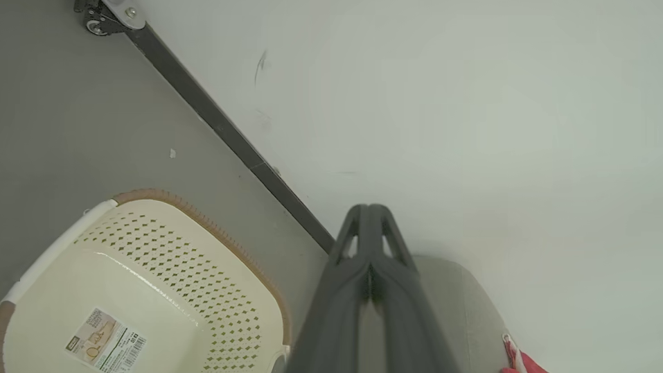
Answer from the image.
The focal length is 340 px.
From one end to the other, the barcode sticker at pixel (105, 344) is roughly 7.8 cm.
